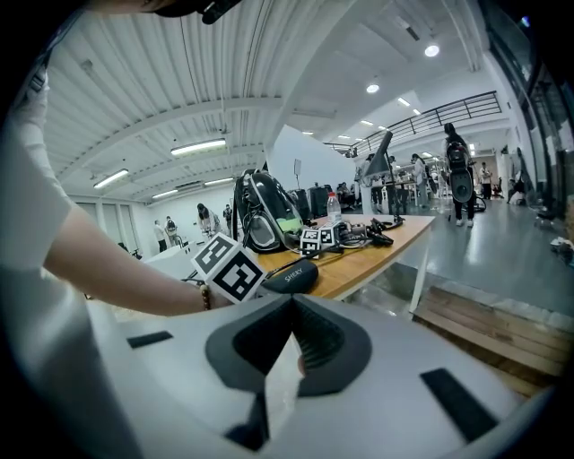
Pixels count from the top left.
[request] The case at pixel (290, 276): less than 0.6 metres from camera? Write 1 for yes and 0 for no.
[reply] 1
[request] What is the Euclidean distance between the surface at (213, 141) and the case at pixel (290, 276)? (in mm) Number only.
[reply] 3137
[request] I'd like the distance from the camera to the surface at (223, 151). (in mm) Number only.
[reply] 3291
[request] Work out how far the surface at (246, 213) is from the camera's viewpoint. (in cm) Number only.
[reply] 58.9
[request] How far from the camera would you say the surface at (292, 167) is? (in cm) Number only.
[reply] 370.6
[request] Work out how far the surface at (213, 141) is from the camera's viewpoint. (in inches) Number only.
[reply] 89.6
